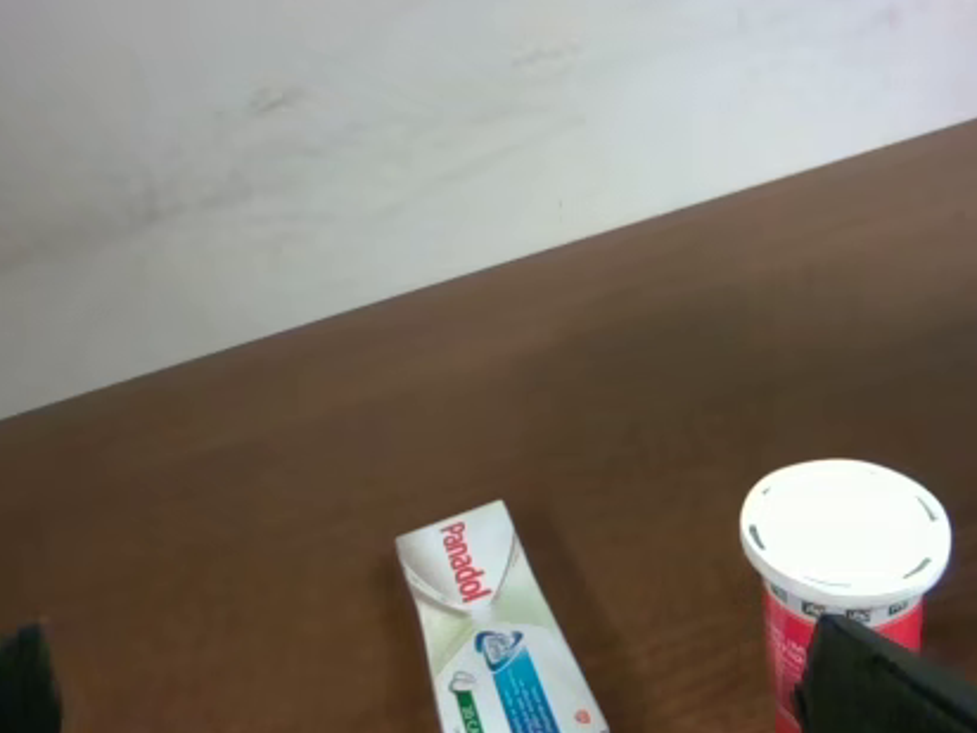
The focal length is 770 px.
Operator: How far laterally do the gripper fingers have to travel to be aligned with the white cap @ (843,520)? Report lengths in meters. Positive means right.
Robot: 0.077
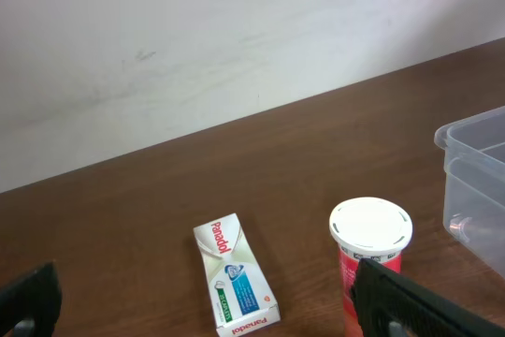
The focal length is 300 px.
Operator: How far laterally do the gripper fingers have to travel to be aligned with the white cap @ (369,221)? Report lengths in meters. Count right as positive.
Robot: 0.077
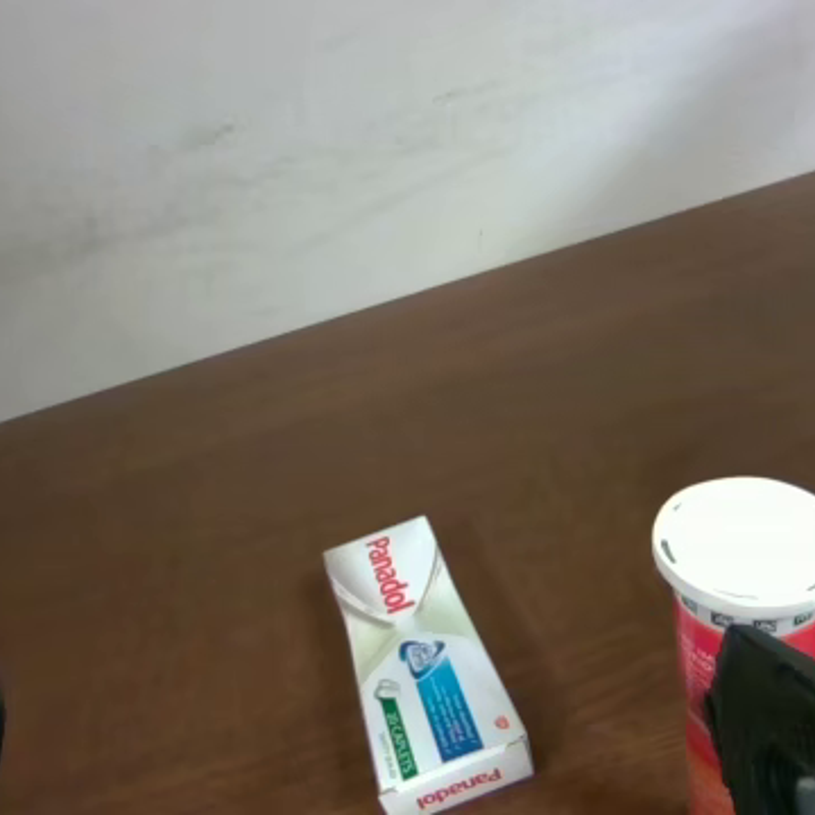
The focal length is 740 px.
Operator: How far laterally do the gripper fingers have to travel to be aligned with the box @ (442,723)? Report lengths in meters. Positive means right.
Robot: 0.027
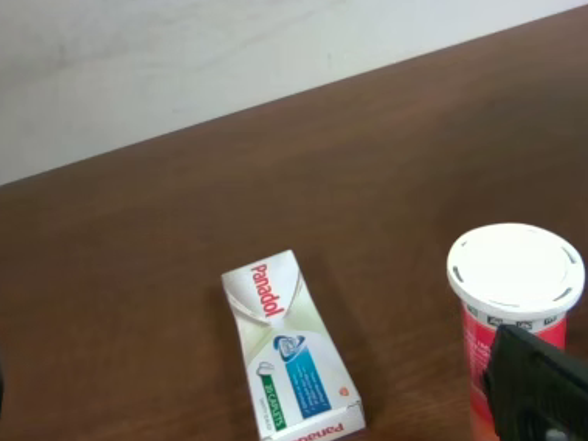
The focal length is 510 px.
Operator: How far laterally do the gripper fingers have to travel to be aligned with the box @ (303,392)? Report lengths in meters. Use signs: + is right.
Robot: 0.028
